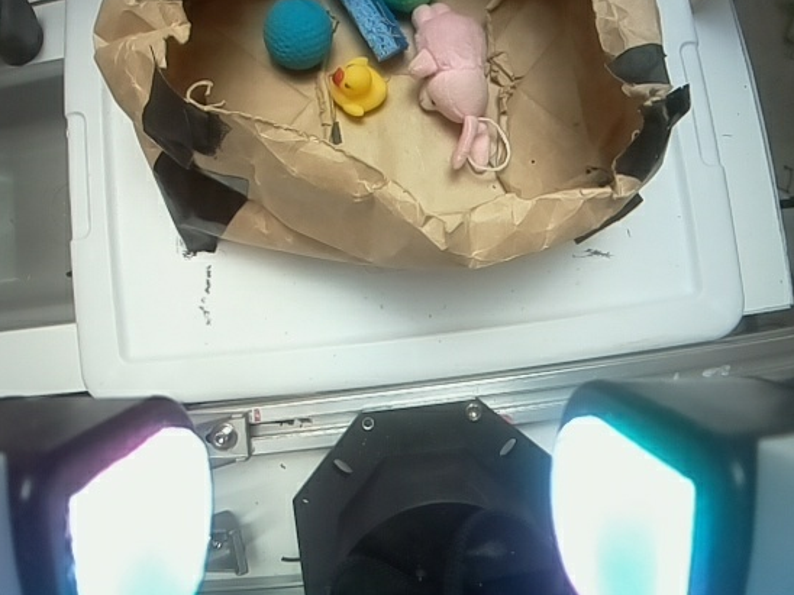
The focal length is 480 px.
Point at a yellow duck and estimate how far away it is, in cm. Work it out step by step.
Pixel: (355, 84)
Opposite edges: (343, 66), (371, 109)
Size in the image = √((371 − 343)² + (109 − 66)²) = 51 px
Actual size ≈ 3.0 cm
Depth = focal length × actual size ÷ size in the image = 480 × 3.0 ÷ 51 = 28.2 cm
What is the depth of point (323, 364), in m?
0.29
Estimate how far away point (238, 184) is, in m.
0.21
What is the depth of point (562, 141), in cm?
29.6
